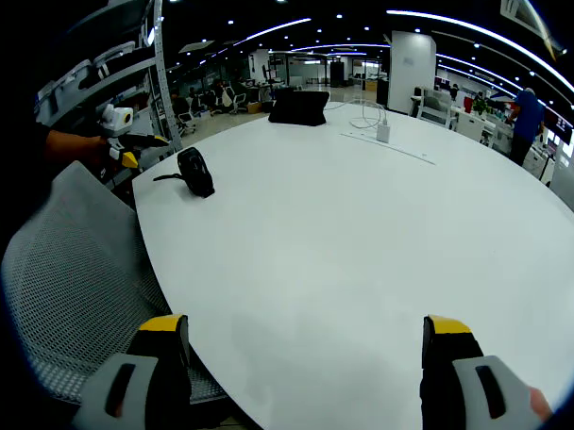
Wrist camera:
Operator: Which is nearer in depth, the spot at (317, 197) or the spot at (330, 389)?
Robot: the spot at (330, 389)
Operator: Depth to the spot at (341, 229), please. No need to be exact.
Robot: around 268 millimeters
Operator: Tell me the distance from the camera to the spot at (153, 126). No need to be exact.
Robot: around 1306 millimeters
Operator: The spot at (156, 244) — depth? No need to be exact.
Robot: around 283 millimeters
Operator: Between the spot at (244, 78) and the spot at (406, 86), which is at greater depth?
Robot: the spot at (244, 78)
